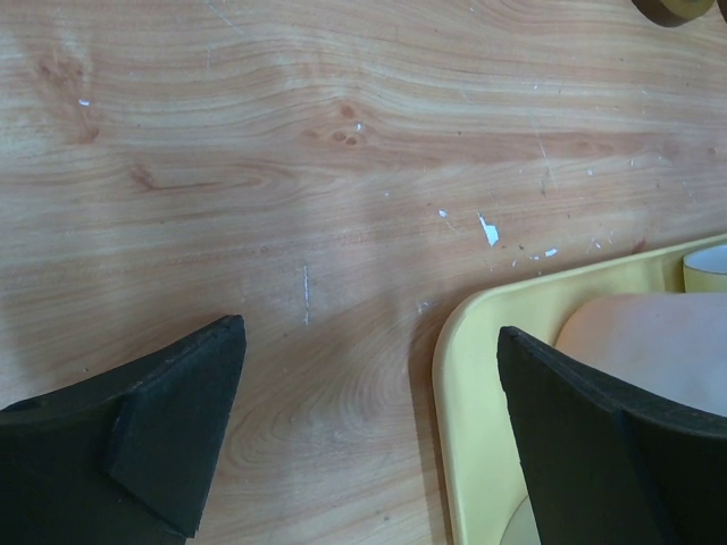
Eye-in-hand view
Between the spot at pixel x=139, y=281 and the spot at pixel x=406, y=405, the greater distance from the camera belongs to the spot at pixel x=406, y=405.
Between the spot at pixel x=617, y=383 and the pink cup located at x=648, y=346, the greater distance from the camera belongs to the pink cup located at x=648, y=346.
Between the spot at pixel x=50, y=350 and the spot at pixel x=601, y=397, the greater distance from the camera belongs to the spot at pixel x=50, y=350.
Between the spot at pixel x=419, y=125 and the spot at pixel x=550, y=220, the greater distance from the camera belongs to the spot at pixel x=550, y=220.
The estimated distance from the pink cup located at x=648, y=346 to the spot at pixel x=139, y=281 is 19.3 cm.
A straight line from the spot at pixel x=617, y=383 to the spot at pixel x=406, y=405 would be 10.2 cm long.
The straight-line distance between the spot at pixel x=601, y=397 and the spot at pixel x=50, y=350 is 14.4 cm.
